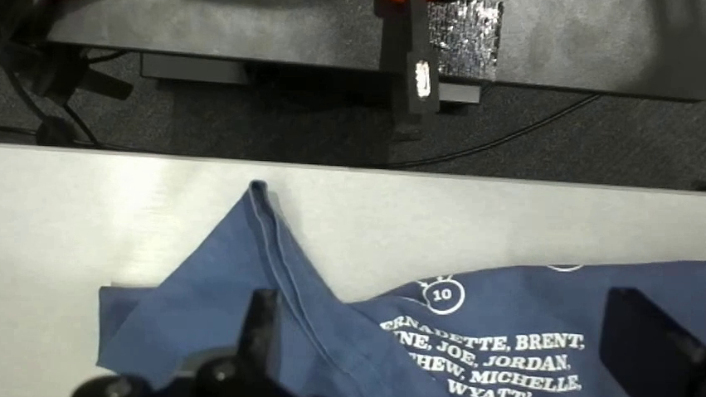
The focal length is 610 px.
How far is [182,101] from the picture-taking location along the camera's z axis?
114.6 cm

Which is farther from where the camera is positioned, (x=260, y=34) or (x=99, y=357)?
(x=99, y=357)

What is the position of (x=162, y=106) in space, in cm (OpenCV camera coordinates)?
(-36.2, -17.4, 114.8)

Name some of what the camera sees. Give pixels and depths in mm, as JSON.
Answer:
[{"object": "printed letters", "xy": [502, 362], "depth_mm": 407}]

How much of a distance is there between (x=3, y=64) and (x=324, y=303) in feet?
0.81

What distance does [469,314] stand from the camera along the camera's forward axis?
0.40 metres

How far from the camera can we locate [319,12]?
36.5 cm

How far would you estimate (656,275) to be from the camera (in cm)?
40.8

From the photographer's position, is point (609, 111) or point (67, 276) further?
point (609, 111)

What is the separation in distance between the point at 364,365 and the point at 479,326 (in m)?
0.08

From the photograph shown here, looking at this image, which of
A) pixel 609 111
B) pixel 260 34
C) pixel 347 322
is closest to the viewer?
pixel 260 34

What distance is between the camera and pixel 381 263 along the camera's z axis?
1.379ft

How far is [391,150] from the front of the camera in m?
1.16

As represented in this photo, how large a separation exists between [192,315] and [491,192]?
22.0 cm

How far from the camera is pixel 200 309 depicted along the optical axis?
1.342ft

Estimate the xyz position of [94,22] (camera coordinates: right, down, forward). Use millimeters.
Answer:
(-155, -105, 364)

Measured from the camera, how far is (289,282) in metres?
0.40

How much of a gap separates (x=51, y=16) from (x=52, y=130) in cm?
78.9
